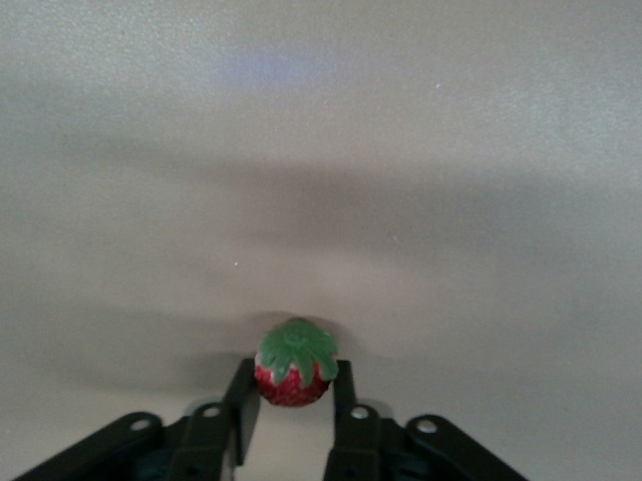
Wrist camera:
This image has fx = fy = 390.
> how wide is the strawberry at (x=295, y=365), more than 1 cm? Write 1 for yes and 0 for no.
1
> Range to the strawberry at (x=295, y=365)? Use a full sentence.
Along the camera's viewing axis, the strawberry at (x=295, y=365) is 0.14 m out.
